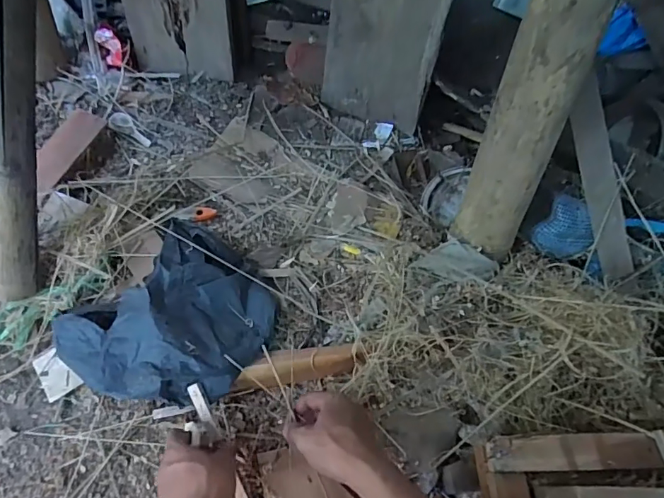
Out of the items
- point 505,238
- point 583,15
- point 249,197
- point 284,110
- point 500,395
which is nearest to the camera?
point 583,15

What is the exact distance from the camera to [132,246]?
62.6 centimetres

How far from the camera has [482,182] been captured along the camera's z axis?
1.916 feet

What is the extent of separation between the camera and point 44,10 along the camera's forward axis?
0.754 m

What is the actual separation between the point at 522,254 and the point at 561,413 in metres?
0.219

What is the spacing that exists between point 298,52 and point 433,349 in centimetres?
57.2

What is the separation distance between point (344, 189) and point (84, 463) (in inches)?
19.27

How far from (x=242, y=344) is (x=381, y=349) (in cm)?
16.5

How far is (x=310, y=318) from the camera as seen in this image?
2.034ft

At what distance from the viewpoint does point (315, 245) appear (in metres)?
0.676

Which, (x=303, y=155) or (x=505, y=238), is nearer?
(x=505, y=238)

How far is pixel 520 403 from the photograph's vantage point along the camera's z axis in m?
0.510

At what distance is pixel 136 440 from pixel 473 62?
74.0 centimetres

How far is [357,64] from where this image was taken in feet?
2.462

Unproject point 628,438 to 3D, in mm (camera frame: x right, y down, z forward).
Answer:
(250, 159, 404)

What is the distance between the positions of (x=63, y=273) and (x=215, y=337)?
22.3 cm

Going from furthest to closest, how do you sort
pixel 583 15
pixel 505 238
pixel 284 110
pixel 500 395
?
pixel 284 110 > pixel 505 238 > pixel 500 395 > pixel 583 15

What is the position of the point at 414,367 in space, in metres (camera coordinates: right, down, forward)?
(0.099, 0.143, 0.571)

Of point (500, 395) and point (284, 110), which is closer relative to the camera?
point (500, 395)

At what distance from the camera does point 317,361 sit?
1.849 ft

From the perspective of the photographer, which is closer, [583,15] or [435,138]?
[583,15]

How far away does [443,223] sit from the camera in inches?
28.07

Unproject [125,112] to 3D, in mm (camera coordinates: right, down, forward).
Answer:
(-349, -230, 777)
